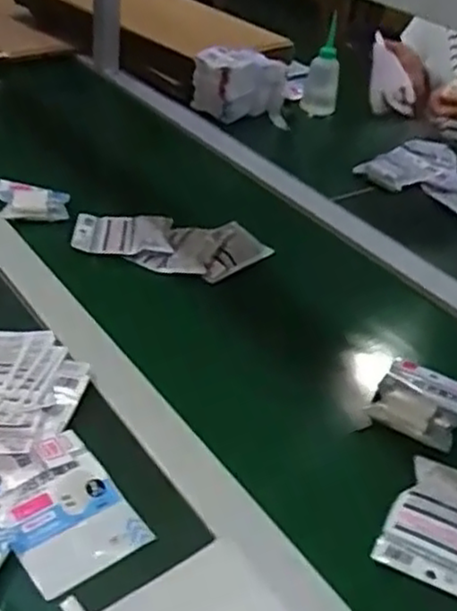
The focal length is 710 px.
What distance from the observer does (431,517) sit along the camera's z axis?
613 mm

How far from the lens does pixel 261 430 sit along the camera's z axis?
1077 millimetres

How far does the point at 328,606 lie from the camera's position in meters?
0.545

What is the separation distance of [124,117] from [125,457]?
1.000m

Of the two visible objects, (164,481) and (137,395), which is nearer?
(164,481)

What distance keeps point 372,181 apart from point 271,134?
261 mm

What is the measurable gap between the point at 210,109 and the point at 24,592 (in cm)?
99.6

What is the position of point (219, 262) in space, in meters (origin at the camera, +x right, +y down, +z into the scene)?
(-0.012, -0.055, 0.893)

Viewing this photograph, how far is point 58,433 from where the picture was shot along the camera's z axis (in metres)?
0.632

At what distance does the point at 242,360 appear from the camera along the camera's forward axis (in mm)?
1067

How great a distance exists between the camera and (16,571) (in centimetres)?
52.6

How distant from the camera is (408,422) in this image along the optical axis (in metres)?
0.702

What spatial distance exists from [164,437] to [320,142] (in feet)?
2.946

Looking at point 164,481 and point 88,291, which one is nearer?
point 164,481

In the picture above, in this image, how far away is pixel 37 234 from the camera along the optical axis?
3.043 ft

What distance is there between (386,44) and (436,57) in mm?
163

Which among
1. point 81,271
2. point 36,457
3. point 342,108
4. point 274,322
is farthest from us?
point 342,108

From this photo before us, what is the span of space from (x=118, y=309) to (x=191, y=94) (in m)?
0.548

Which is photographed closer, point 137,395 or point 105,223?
point 137,395

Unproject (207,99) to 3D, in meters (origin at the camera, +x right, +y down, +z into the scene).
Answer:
(-0.038, -0.376, 1.301)

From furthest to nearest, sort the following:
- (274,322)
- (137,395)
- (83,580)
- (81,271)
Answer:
(274,322)
(81,271)
(137,395)
(83,580)

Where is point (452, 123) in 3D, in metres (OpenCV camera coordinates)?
(0.442, -0.359, 1.419)

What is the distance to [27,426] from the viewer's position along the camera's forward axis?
0.617 metres
